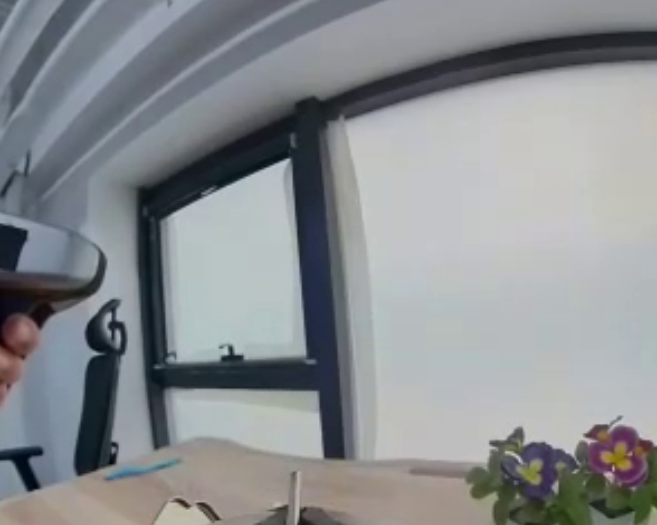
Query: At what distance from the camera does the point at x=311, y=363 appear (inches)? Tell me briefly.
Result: The z-distance from the camera to the point at x=311, y=363 is 40 in.
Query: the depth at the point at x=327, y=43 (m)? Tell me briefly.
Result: The range from the camera to the point at x=327, y=43 is 0.90 m.
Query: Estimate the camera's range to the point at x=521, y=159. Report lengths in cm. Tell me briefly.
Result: Seen from the camera, the point at x=521, y=159 lies at a depth of 91 cm.
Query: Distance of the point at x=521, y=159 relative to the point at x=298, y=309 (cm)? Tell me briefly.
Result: From the point at x=298, y=309 to the point at x=521, y=159 it is 82 cm.
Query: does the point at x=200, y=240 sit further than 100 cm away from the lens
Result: yes
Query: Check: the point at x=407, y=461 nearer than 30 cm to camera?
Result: no
